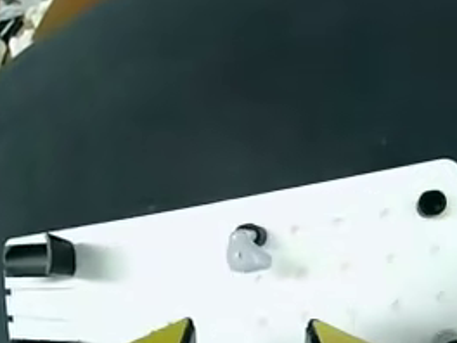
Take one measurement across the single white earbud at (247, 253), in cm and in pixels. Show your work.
Actual size ≈ 1.7 cm
Edges: (243, 226), (251, 270)
Size in pixels = sqrt((251 - 243)^2 + (270 - 226)^2) = 45 px
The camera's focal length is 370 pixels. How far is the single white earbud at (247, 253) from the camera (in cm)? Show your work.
Distance = focal length * actual size / size in pixels = 370 * 1.7 / 45 = 14.0 cm
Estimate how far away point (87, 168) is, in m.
0.22
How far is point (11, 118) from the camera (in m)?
0.27
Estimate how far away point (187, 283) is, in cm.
17.5
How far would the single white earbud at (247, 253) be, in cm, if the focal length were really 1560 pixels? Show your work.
Distance = focal length * actual size / size in pixels = 1560 * 1.7 / 45 = 58.9 cm
